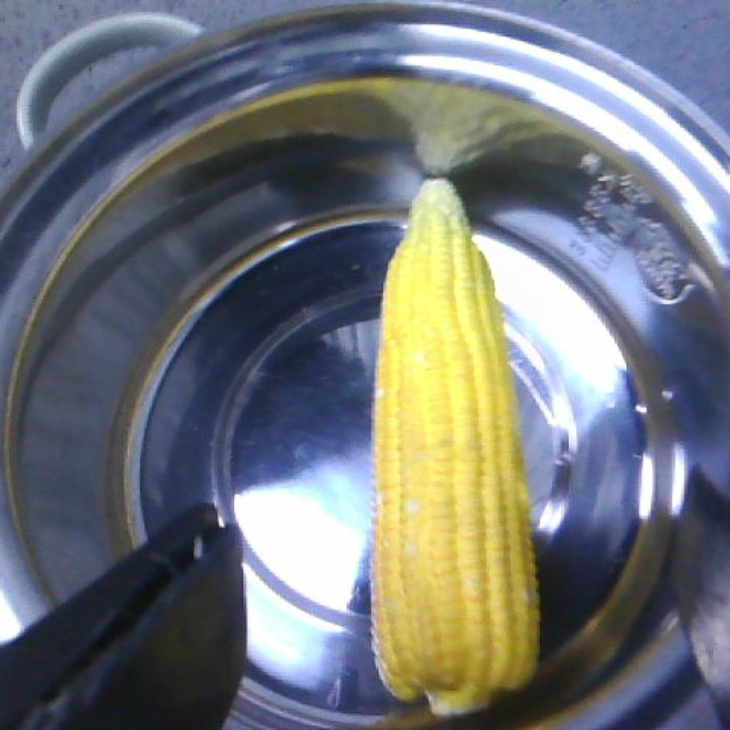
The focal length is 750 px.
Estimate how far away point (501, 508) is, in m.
0.223
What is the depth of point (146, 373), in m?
0.264
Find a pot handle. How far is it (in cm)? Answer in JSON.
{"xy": [126, 31], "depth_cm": 24.6}
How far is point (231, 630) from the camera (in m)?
0.111
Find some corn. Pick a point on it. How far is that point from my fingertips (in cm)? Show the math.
Where the fingertips would meet: pixel (460, 552), depth ≈ 11.7 cm
Corn: pixel (453, 571), depth ≈ 21.2 cm
Forward = object depth - fingertip depth = 21.2 - 11.7 = 9.5 cm
Right of the fingertips ≈ 0.1 cm
Down from the fingertips ≈ 3.1 cm
Total distance = √(forward² + right² + down²) = √(9.5² + 0.1² + 3.1²) = 10.0 cm
